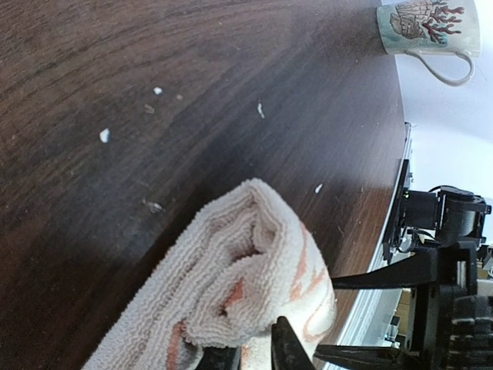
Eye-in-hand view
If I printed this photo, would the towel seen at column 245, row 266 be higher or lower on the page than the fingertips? higher
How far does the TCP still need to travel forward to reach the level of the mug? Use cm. approximately 24.6 cm
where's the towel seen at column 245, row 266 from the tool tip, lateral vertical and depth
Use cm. left 0.3 cm; up 3.4 cm; back 0.1 cm
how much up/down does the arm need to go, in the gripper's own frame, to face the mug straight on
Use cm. up 17.9 cm
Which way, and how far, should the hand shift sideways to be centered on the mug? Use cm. right 20.7 cm
